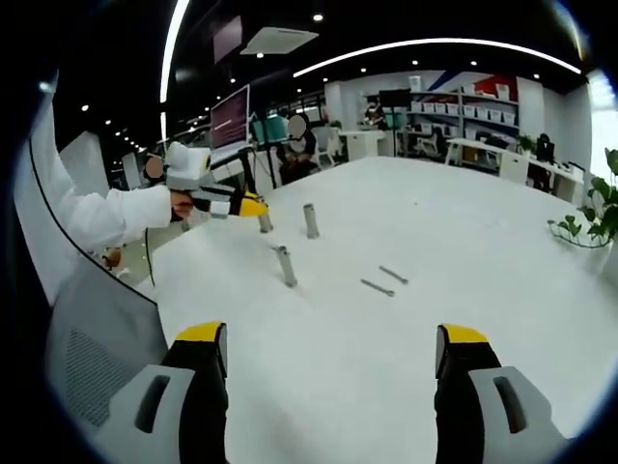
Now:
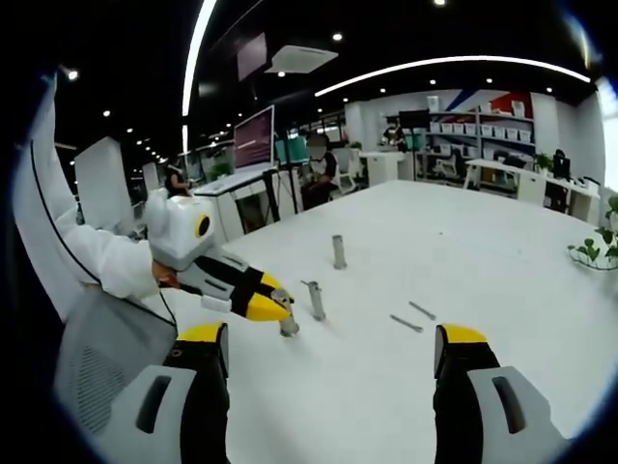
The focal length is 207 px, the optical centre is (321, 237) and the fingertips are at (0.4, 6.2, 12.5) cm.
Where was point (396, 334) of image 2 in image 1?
[367, 298]
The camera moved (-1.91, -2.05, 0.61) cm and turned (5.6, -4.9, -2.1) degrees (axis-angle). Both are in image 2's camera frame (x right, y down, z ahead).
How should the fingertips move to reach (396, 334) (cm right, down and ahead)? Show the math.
In image 1: (367, 298)
Lens distortion: too large to triangulate
Estimated depth: about 23.3 cm
Right of the camera: about 9.7 cm
Down from the camera: about 12.4 cm
Offset = (right, down, depth) - fingertips = (9.7, 12.4, 23.3) - (0.4, 6.2, 12.5) = (9.3, 6.2, 10.8) cm
Would the fingertips close on that exact spot? no
